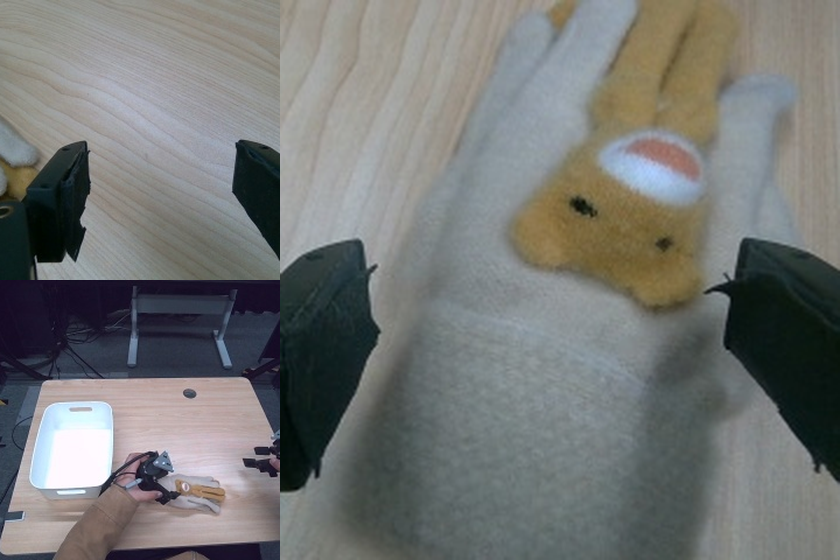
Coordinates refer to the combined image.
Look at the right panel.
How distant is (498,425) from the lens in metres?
0.093

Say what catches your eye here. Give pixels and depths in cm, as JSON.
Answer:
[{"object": "glove", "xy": [570, 350], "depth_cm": 10.0}]

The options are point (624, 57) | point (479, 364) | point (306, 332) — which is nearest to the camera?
point (306, 332)

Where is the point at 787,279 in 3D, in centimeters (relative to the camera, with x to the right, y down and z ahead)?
(3.8, 0.0, 8.8)

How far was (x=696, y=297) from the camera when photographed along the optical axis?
0.353 ft

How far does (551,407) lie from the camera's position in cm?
9.5

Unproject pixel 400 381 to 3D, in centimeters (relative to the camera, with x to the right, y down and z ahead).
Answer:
(-3.0, 1.9, 9.4)

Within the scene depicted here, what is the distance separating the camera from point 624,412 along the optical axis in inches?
3.91

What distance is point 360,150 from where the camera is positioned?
0.161 metres

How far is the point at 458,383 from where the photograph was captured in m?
0.096

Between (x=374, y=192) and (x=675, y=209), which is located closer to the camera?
(x=675, y=209)

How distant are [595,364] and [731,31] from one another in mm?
134

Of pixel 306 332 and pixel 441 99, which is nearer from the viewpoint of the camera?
pixel 306 332

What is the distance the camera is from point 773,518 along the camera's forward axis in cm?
13.6

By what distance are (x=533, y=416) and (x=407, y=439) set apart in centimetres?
2.4

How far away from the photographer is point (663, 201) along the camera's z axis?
0.102 m

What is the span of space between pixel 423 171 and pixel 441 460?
0.101 metres

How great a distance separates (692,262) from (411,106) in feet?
0.378
